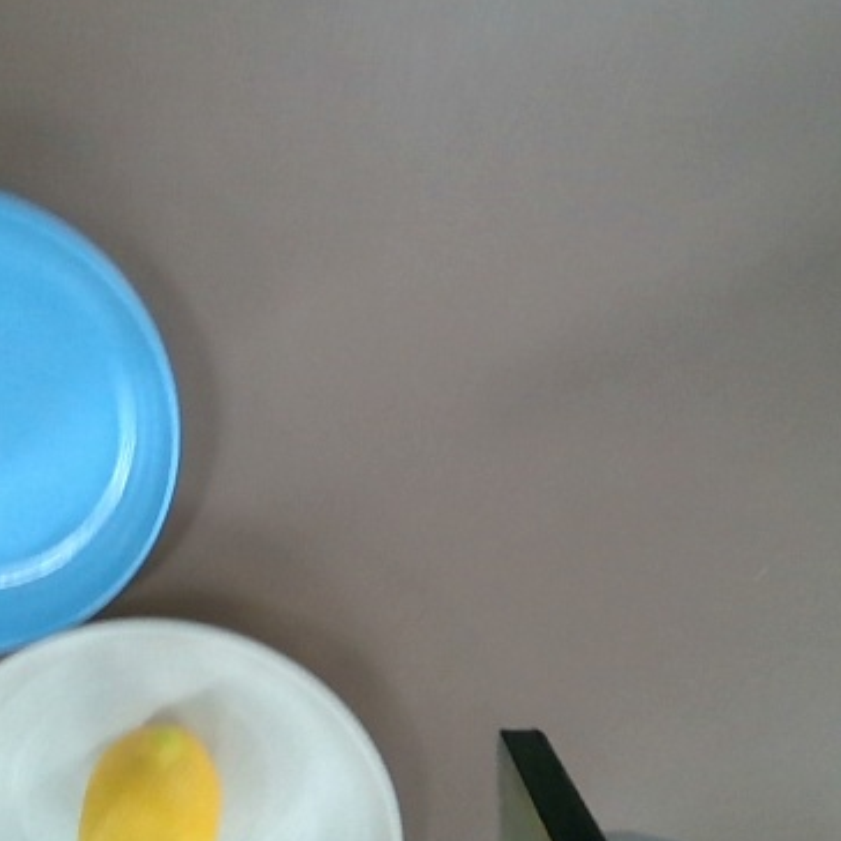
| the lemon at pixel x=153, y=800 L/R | left |
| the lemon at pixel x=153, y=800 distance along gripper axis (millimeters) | 185 |
